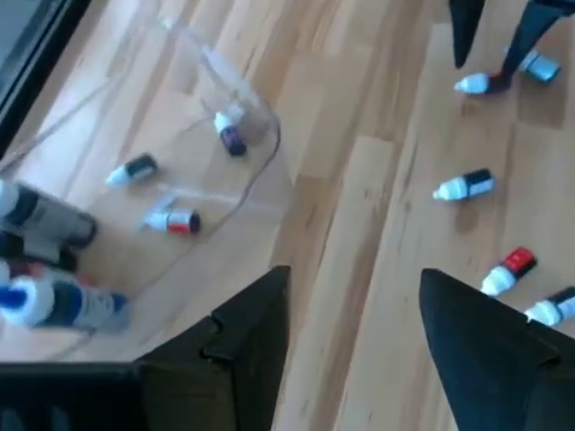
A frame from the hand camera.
<question>Which gripper side, left or right, should face the red-labelled dropper bottle at (521, 263) for a sideways push, as the camera sees it?
[1] left [2] right</question>
<answer>2</answer>
<question>Which side of the image centre has room free of the white cap at (473, 86), right or left?
[1] left [2] right</question>
<answer>1</answer>
<question>To hold on to the red-labelled dropper bottle at (521, 263) with a single half-width crop, which side should I cut away, right or left?
[1] right [2] left</question>
<answer>2</answer>
